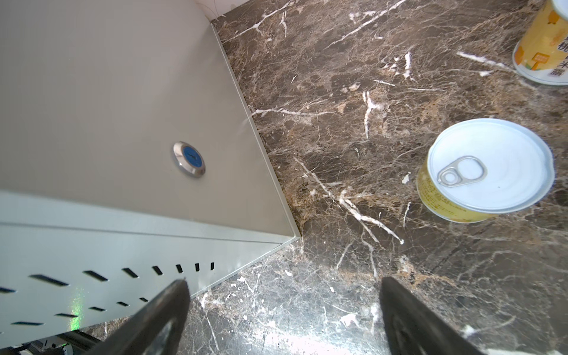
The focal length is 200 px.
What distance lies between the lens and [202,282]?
0.822ft

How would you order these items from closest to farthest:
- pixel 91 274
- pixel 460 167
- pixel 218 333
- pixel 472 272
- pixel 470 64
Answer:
pixel 91 274, pixel 460 167, pixel 472 272, pixel 470 64, pixel 218 333

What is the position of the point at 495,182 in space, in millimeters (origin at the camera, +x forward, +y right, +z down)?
(154, 164, 5)

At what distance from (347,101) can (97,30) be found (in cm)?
27.2

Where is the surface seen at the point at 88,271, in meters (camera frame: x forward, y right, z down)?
(0.114, -0.112, 0.051)

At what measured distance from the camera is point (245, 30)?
458 mm

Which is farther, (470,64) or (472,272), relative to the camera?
(470,64)

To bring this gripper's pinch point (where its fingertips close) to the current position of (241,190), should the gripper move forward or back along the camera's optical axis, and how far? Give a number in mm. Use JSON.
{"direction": "forward", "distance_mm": 90}

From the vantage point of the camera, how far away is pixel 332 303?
0.750ft

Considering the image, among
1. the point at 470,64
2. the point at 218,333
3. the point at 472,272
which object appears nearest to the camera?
the point at 472,272

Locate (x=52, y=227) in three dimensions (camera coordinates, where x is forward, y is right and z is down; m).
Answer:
(0.075, -0.087, 0.018)

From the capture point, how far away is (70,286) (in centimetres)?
11.9

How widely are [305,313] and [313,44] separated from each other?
0.393 m

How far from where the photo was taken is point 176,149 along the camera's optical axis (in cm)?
12.8

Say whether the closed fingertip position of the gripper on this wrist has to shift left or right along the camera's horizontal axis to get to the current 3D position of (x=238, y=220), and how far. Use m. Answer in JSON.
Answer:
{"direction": "left", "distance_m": 0.034}

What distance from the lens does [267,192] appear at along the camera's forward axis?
24.7 cm

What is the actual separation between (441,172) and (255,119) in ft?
0.935

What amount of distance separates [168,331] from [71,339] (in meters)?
0.526

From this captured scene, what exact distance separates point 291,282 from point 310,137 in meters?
0.191

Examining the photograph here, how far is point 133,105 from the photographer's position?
0.117 meters

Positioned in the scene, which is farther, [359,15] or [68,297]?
[359,15]

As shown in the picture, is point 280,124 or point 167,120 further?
point 280,124

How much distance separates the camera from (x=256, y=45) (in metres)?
0.423

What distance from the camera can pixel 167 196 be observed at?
10.7cm

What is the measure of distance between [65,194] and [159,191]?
36 mm

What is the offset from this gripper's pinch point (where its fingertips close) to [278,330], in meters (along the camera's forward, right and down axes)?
(0.150, -0.005, 0.127)

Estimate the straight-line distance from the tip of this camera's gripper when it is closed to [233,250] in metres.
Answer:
0.109
